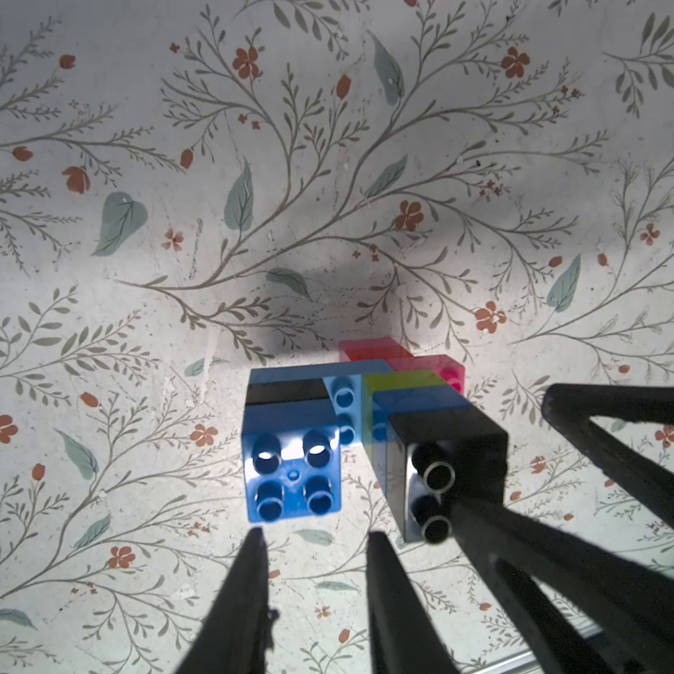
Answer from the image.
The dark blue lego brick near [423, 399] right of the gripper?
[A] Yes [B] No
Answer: [A]
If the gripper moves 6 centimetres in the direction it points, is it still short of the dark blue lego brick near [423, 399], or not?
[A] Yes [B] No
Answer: [B]
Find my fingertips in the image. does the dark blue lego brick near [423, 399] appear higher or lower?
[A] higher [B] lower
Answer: [A]
